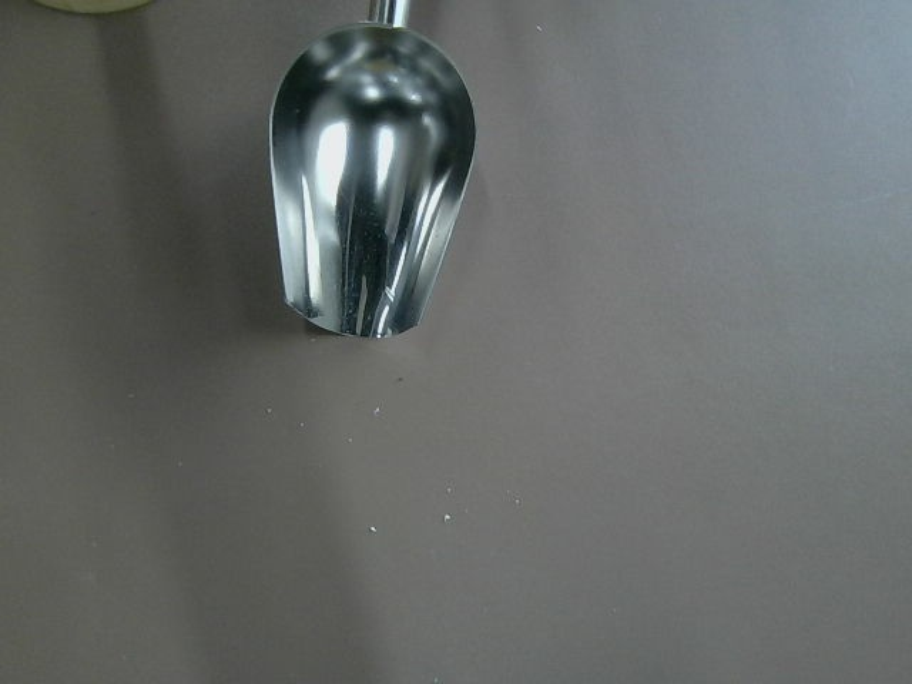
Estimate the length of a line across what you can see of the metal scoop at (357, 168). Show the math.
Real size ~ 9.4 cm
Opposite edges: (271, 168), (470, 168)
Apparent size = 470 - 271 = 199 px
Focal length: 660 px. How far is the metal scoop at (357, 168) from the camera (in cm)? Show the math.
Depth = focal length * real size / apparent size = 660 * 9.4 / 199 = 31.2 cm
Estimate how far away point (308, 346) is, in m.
0.346
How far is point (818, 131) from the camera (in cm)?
35.3
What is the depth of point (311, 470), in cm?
34.7
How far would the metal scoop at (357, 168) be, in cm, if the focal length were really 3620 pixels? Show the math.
Depth = focal length * real size / apparent size = 3620 * 9.4 / 199 = 171.0 cm
